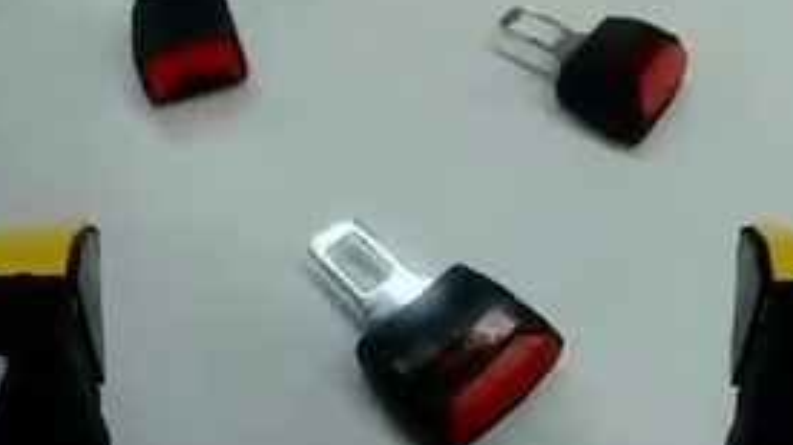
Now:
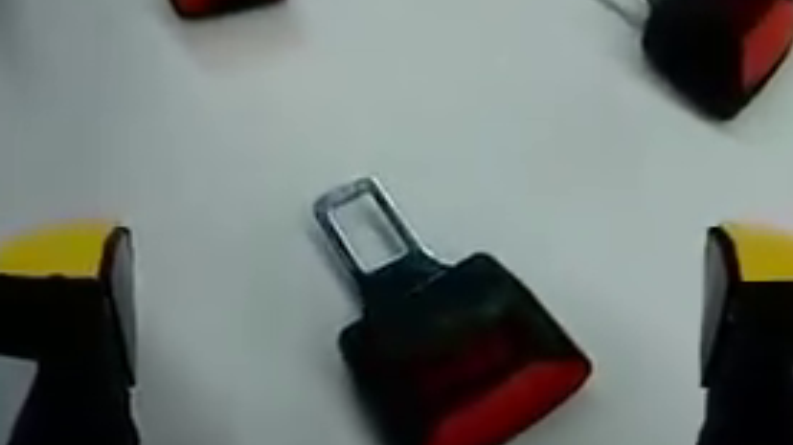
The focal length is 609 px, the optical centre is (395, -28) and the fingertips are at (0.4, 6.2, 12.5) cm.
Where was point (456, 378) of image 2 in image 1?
[458, 365]
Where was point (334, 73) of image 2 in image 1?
[298, 140]
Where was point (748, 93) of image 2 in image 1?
[648, 124]
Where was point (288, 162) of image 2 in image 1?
[271, 215]
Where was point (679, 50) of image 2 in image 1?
[587, 95]
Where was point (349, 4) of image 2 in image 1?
[299, 82]
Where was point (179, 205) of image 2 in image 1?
[177, 260]
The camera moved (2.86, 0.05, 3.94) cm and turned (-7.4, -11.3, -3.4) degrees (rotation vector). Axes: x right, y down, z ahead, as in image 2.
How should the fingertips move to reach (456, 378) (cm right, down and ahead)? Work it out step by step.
Same point in image 1: (458, 365)
Lens distortion: noticeable, but triangulation still works here
Without the rotation = (458, 365) rotated by (7.4, 11.3, 3.4) degrees = (554, 279)
Shift in y = 279 - 378 = -99 px
Pixels from centre = 279 - (-28) = 307 px
Depth = (focal length * move down - pixels from centre * move ahead) / shift = (609 * 0.05 - 307 * 3.94) / (-99) = (30.45 - 1209.58) / (-99) = -1179.13 / (-99) = 11.9 cm
Right of the camera ~ 1.4 cm
Down from the camera ~ 9.5 cm
From the fingertips = (right, down, depth) - fingertips = (1.4, 9.5, 11.9) - (0.4, 6.2, 12.5) = (1.0, 3.3, -0.6) cm
Between the fingers? no
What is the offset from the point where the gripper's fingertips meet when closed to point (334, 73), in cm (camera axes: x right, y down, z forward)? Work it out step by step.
Same point in image 1: (298, 140)
Lens distortion: small
Without the rotation = (298, 140) rotated by (7.4, 11.3, 3.4) degrees = (413, 54)
Shift in x = 413 - 334 = 79 px
Pixels from centre = 413 - 395 = 18 px
Depth = (focal length * move right - pixels from centre * move ahead) / shift = (609 * 2.86 - 18 * 3.94) / 79 = (1741.74 - 70.92) / 79 = 1670.82 / 79 = 21.1 cm
Right of the camera = (x - centre x) * depth / focal length = (334 - 395) * 21.1 / 609 = -2.1 cm
Down from the camera = (y - centre y) * depth / focal length = (73 - (-28)) * 21.1 / 609 = 3.5 cm
From the fingertips = (right, down, depth) - fingertips = (-2.1, 3.5, 21.1) - (0.4, 6.2, 12.5) = (-2.5, -2.7, 8.6) cm
Between the fingers? no
